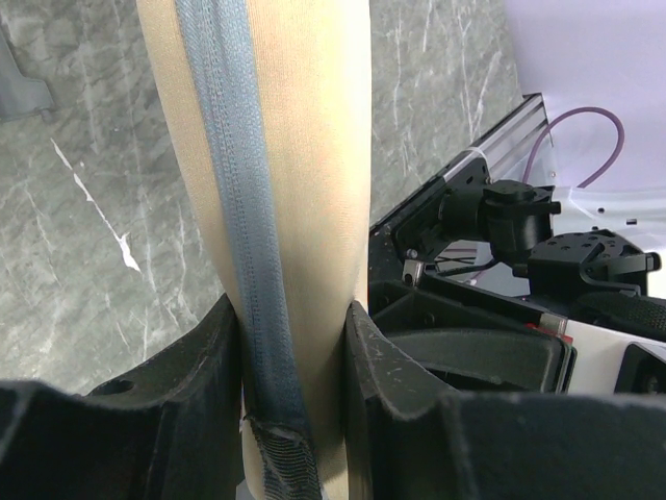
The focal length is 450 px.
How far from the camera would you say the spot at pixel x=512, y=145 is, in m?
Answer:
0.679
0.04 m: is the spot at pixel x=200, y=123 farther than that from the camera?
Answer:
Yes.
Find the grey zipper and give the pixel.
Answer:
x=236, y=156
